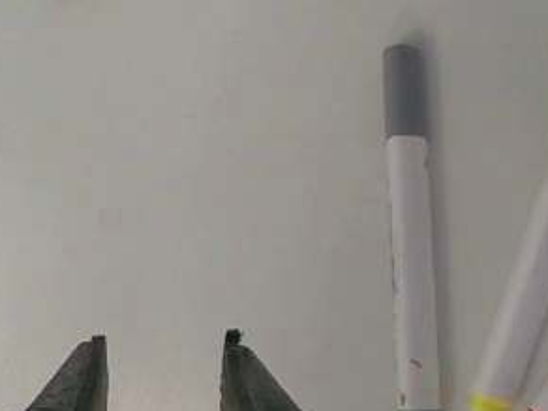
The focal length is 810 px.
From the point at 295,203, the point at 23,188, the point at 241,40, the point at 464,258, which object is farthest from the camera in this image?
the point at 23,188

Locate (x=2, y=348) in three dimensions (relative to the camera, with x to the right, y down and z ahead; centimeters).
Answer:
(-12.3, 6.4, 35.2)

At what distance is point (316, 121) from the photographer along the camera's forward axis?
0.956 feet

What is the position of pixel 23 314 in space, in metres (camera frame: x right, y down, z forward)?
(-0.112, 0.048, 0.347)

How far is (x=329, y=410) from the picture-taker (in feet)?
0.896

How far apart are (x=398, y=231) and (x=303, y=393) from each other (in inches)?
2.57

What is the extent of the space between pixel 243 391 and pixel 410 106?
0.171 metres

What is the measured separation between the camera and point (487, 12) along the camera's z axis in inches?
10.56

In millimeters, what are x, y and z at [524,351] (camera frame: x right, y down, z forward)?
(72, 43, 242)

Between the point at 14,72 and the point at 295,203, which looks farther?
the point at 14,72

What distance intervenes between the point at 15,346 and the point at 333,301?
15.4 cm

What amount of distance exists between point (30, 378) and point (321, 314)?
14.2 centimetres

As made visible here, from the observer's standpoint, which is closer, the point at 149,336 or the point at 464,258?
the point at 464,258

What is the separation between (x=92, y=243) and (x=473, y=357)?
0.529 feet

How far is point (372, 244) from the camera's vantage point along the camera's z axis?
275 mm

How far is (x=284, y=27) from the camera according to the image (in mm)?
303

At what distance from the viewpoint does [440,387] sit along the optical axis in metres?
0.256

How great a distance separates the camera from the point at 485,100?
0.264m

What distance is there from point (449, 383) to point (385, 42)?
11.5cm

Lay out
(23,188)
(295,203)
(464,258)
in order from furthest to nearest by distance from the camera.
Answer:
(23,188)
(295,203)
(464,258)

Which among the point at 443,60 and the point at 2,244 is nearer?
the point at 443,60

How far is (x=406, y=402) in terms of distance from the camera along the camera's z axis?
25.0 cm

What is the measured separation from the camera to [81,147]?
344 millimetres
